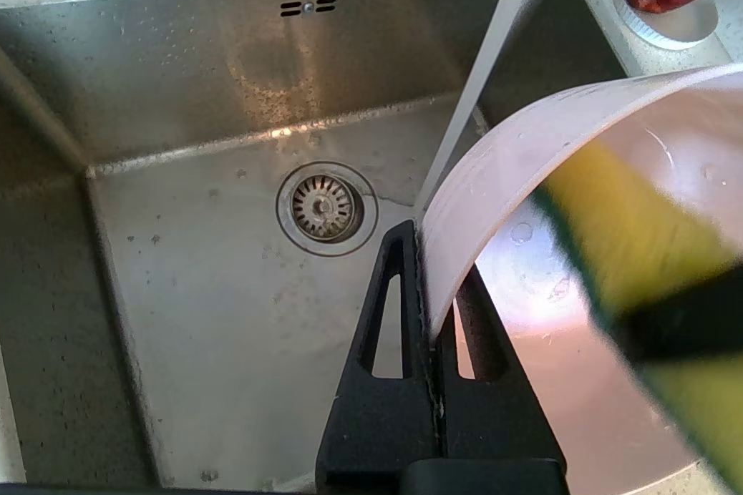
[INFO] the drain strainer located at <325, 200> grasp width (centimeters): 11.5
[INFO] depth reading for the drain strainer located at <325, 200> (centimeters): 53.7
